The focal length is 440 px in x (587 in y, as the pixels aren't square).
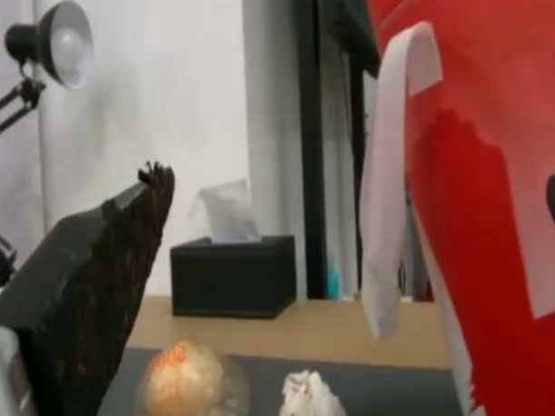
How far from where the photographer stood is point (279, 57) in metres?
1.05

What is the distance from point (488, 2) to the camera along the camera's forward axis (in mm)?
178

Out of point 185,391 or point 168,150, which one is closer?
point 185,391

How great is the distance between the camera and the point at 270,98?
1004mm

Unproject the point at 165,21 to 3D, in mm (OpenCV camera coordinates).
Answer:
(-239, -302, 964)

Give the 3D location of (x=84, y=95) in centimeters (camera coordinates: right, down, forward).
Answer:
(-44.1, -19.5, 105.4)

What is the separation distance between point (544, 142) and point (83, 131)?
1062 millimetres

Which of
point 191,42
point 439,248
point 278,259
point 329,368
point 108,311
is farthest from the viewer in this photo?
point 191,42

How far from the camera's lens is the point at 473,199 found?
0.19 meters

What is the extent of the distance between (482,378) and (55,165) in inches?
43.30

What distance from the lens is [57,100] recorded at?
3.551 ft

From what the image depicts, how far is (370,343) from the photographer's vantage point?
61.8 centimetres

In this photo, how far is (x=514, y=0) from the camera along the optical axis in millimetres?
168

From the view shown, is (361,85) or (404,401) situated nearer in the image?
(404,401)

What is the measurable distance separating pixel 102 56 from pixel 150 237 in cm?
101.9

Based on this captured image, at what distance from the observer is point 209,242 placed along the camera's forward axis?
869mm

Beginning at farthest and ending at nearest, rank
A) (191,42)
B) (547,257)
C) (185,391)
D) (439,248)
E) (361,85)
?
(361,85)
(191,42)
(185,391)
(439,248)
(547,257)

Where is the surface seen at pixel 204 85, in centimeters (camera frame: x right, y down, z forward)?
(-15.1, -19.3, 93.9)

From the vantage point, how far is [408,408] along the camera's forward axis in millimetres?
446

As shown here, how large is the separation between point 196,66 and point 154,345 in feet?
1.47

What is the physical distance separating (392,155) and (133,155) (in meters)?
0.89

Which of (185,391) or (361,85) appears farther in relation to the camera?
(361,85)

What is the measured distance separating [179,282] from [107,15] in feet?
1.66
